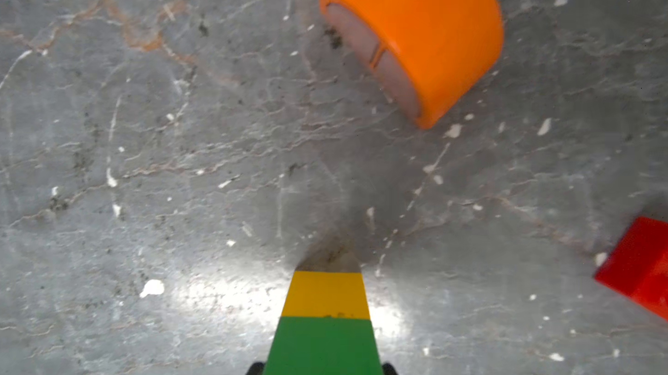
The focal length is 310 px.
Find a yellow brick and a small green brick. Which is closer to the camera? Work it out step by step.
Yellow brick: pixel (325, 293), depth ≈ 12.3 cm
Small green brick: pixel (320, 355), depth ≈ 9.0 cm
Depths: 9.0 < 12.3
Closer to the camera: small green brick
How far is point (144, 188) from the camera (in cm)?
13.9
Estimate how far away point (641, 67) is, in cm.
12.3
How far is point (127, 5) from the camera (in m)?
0.126
